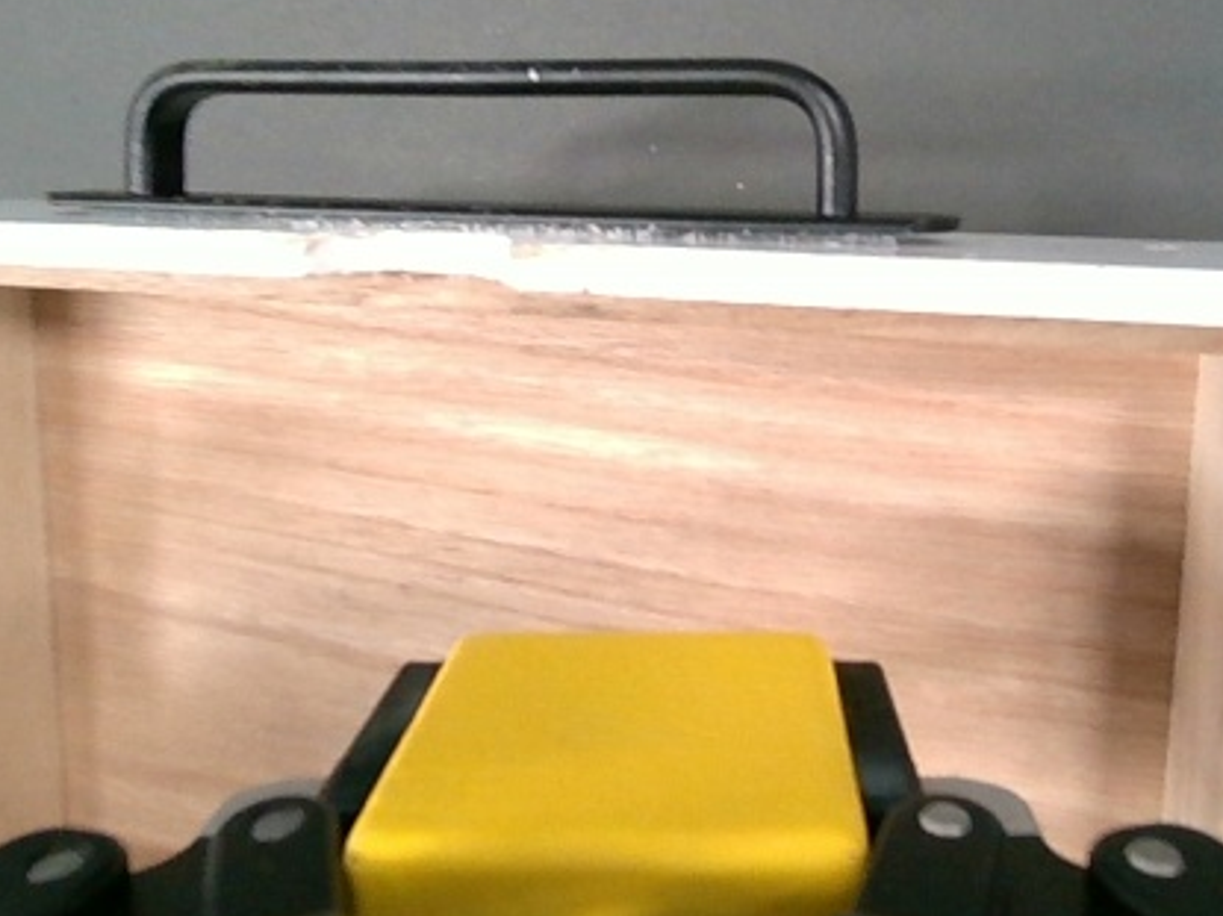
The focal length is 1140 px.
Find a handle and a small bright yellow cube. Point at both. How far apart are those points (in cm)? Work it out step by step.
Handle: pixel (175, 92), depth ≈ 25.4 cm
Small bright yellow cube: pixel (608, 837), depth ≈ 10.4 cm
Gap in the image plane ≈ 14.7 cm
Depth gap = 25.4 - 10.4 = 15.0 cm
Straight-line distance = √(gap in the image plane² + depth gap²) = √(14.7² + 15.0²) = 21.0 cm
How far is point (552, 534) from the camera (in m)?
0.283
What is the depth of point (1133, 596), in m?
0.253
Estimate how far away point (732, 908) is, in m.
0.102
